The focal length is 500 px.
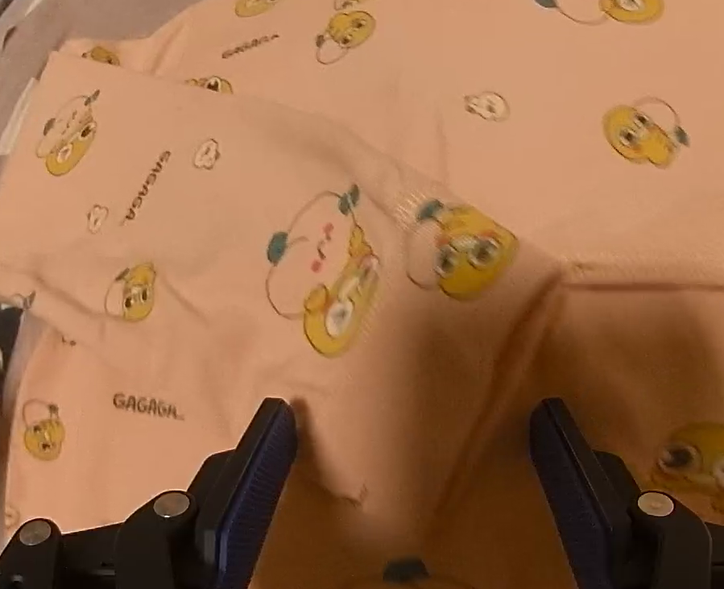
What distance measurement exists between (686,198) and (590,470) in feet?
0.240

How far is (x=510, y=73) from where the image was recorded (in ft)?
0.438

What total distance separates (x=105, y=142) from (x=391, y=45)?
0.130 m

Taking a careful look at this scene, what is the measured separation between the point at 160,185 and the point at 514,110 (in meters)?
0.124

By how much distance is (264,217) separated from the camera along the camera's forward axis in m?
0.145

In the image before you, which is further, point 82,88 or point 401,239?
point 82,88

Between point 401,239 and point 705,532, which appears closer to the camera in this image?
point 705,532

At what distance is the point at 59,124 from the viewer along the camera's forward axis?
0.687 ft

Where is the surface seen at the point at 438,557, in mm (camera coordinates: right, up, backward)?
(15, -56, -95)

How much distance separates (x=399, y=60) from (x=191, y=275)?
96 mm

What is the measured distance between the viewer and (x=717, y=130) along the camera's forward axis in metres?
0.105

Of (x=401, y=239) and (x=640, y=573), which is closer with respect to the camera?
(x=640, y=573)

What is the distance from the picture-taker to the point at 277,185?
14.7 cm

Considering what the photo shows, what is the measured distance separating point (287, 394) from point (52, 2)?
444 millimetres

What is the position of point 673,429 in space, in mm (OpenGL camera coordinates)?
(65, -29, -88)

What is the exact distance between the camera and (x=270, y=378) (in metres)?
0.124

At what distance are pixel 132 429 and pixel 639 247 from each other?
0.147 meters

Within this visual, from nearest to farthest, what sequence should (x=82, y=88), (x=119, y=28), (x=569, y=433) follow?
(x=569, y=433) → (x=82, y=88) → (x=119, y=28)

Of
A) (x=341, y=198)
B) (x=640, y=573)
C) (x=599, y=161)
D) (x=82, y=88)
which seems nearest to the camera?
(x=640, y=573)

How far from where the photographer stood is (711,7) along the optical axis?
0.117m

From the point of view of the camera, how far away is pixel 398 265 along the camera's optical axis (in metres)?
0.120

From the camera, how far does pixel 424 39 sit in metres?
0.150

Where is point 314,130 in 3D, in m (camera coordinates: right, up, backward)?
(-0.016, 0.052, -0.151)
